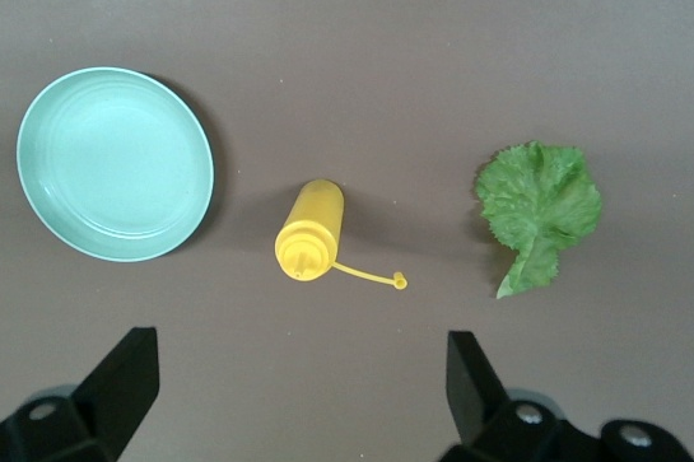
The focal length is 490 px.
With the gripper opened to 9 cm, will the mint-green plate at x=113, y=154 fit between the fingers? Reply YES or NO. NO
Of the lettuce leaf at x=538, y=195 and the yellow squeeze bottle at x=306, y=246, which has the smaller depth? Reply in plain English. The yellow squeeze bottle sits closer.
